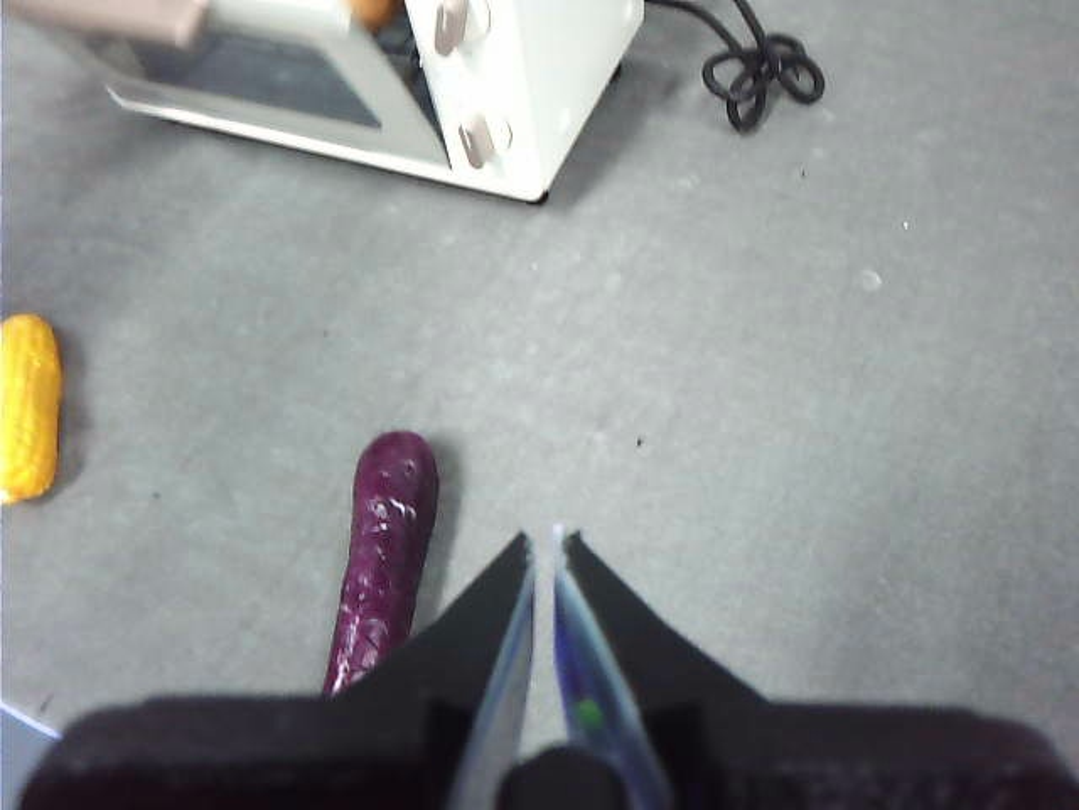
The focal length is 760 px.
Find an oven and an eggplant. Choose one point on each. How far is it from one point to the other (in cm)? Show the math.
Oven: pixel (540, 70), depth: about 43.3 cm
Eggplant: pixel (383, 557), depth: about 36.1 cm
Difference in the image plane: about 27.2 cm
Depth difference = 43.3 - 36.1 = 7.2 cm
Total distance = sqrt(difference in the image plane^2 + depth difference^2) = sqrt(27.2^2 + 7.2^2) = 28.1 cm
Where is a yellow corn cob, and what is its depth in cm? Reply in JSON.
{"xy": [26, 405], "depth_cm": 43.8}
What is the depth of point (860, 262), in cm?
47.3
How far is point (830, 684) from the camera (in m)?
0.35
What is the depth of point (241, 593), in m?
0.40
